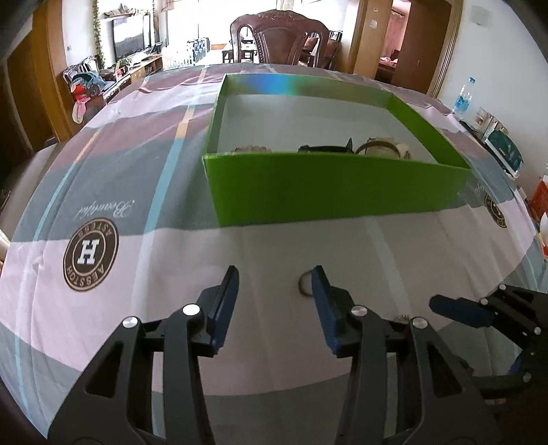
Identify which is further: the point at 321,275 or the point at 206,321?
the point at 321,275

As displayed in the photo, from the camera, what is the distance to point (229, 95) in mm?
259

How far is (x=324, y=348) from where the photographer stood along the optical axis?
121 millimetres

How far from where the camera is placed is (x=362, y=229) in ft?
0.61

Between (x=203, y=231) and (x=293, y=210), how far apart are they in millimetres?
77

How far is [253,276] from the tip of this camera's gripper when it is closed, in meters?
0.03

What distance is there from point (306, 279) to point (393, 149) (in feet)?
0.60

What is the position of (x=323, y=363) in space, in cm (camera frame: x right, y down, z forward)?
(3.3, 9.9, 11.5)

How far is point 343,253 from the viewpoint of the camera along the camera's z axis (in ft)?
0.55

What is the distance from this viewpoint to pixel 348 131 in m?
0.29

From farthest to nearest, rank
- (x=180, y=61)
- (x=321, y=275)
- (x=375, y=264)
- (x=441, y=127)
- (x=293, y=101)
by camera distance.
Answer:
(x=180, y=61) → (x=441, y=127) → (x=293, y=101) → (x=375, y=264) → (x=321, y=275)

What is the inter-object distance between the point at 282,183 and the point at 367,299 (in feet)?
0.36

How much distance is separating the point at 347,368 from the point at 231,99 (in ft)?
1.08

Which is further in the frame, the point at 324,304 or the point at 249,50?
the point at 249,50

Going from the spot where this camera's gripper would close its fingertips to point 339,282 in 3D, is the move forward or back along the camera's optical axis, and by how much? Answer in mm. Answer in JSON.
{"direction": "forward", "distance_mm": 22}

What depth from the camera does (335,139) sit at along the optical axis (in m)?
0.27

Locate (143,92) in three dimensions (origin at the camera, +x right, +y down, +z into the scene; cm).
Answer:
(-33.0, -31.3, 38.5)

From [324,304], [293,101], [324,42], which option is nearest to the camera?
[324,304]

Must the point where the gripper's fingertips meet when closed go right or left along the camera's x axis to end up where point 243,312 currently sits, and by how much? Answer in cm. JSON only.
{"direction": "left", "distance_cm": 2.1}

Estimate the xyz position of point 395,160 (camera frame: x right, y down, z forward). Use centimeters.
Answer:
(9.0, -4.2, 13.4)

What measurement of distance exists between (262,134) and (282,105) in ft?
0.22

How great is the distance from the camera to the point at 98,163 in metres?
0.22

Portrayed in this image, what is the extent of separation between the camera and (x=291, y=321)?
5.23 inches

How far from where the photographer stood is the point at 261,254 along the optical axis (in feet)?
0.54

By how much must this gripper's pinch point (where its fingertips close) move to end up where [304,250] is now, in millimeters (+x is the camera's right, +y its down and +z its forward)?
(25, -8, 38)

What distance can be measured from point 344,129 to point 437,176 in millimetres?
173

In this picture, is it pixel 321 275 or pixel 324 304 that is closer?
pixel 324 304
